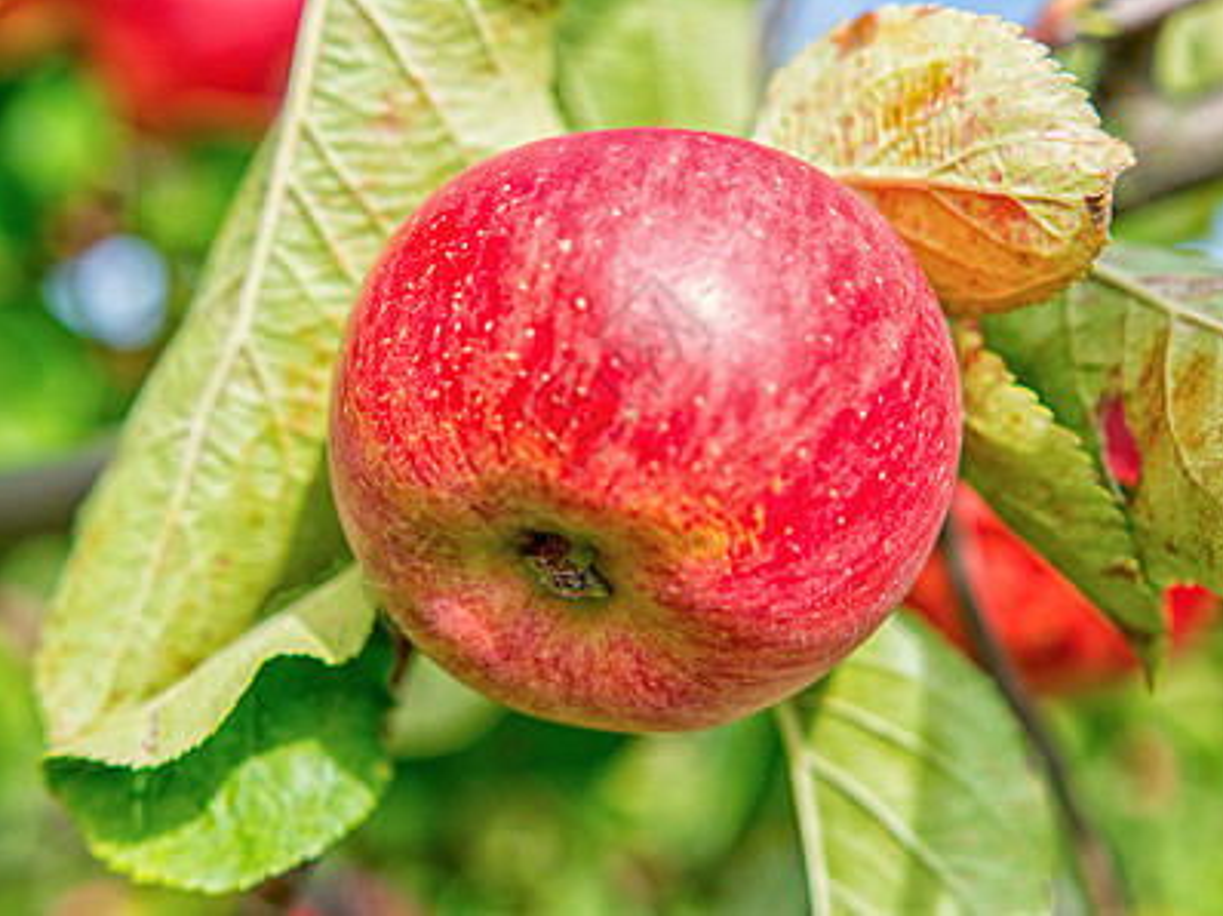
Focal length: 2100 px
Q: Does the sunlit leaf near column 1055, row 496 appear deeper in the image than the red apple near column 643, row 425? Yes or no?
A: Yes.
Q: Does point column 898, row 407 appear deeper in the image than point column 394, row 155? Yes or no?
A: No.
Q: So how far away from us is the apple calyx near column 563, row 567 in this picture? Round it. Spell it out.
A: Twenty-four centimetres.
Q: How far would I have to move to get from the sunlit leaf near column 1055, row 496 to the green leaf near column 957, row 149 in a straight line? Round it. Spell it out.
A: Five centimetres.
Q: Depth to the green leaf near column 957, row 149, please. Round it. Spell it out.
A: Twenty-five centimetres.
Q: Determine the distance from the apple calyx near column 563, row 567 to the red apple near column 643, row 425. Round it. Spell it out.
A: Two centimetres.
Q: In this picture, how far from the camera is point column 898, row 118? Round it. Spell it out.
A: Twenty-six centimetres.
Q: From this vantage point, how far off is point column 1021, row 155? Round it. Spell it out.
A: Twenty-five centimetres.
